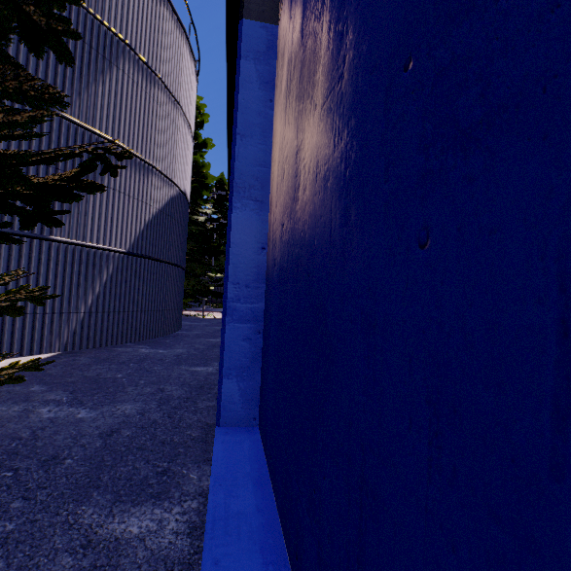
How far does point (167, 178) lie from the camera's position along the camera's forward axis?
1147 cm

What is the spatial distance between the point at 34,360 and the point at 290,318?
2767mm

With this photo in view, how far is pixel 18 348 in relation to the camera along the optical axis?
7089 millimetres

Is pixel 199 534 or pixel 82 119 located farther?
pixel 82 119

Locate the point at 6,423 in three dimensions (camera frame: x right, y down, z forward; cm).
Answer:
(-322, 159, 358)

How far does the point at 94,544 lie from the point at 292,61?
3.86 m

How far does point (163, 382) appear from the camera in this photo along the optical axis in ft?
18.2

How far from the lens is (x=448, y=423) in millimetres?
604

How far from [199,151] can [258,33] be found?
1982 centimetres

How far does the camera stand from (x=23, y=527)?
2045mm

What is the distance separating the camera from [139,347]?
29.5 ft

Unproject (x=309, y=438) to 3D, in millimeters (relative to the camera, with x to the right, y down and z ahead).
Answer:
(120, 754, 1541)

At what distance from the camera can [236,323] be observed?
374 cm

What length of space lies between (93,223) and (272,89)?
6877 mm

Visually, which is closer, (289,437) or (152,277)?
(289,437)

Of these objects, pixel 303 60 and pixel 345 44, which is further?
pixel 303 60

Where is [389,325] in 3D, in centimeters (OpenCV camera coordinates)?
(28, 11, 84)

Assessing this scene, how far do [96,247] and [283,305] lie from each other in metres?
8.08

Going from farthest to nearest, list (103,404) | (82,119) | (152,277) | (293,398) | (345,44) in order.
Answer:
(152,277) > (82,119) > (103,404) > (293,398) > (345,44)

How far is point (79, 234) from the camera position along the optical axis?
8.15 m

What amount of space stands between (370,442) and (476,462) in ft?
1.38

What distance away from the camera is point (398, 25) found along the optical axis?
89 centimetres

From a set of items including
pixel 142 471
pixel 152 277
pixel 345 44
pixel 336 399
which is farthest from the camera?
pixel 152 277
